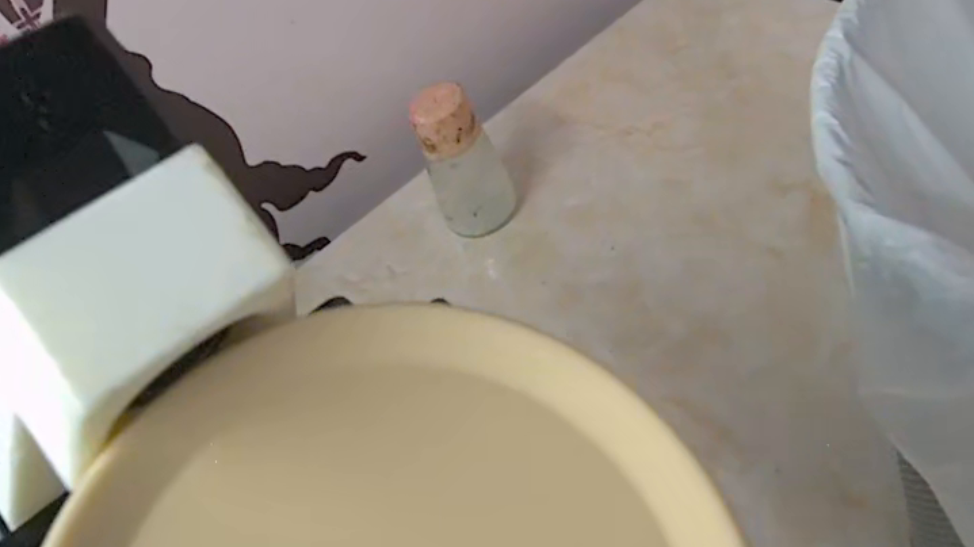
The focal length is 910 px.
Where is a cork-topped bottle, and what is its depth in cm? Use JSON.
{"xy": [472, 184], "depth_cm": 72.7}
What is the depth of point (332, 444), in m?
0.105
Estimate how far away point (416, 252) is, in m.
0.773
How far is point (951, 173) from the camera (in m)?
0.321
